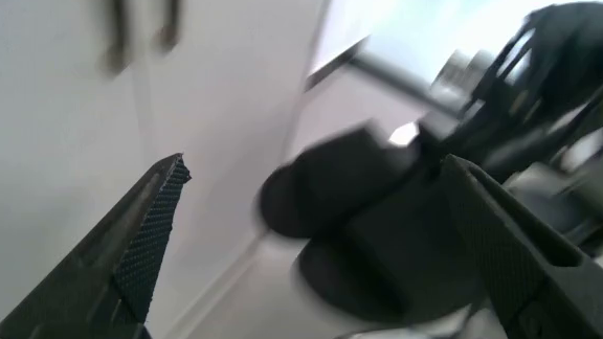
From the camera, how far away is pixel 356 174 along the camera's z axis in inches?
12.58

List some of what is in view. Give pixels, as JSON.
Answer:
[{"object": "black slippers", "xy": [374, 231]}]

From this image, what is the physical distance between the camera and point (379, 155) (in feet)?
1.059

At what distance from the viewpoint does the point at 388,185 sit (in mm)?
309

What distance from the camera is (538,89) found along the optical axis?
0.850ft

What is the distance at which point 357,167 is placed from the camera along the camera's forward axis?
0.322 meters

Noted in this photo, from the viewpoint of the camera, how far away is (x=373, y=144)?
32.7 cm

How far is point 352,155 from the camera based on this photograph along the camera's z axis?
328 mm
